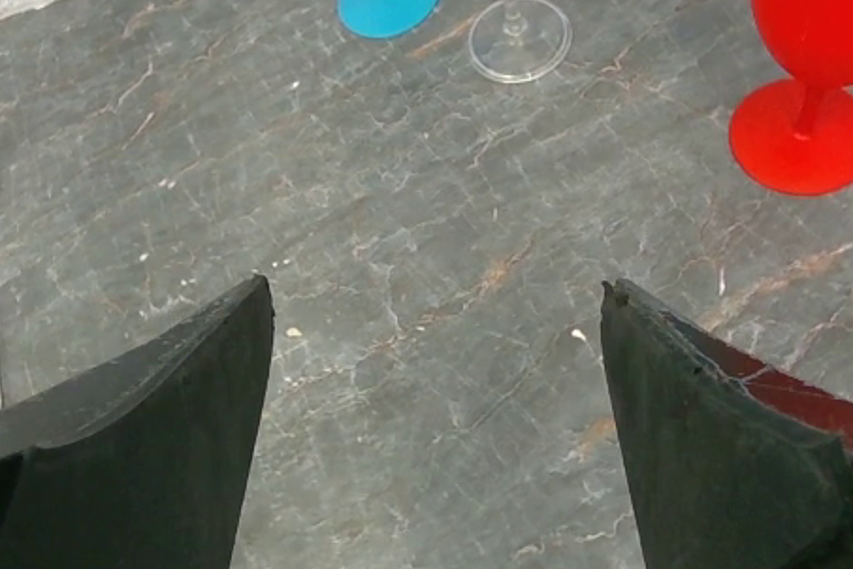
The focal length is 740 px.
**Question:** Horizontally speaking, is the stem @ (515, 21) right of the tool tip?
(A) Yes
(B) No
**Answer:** (A) Yes

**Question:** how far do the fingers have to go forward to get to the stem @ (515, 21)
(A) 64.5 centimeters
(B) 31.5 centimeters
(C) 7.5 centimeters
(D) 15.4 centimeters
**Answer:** (B) 31.5 centimeters

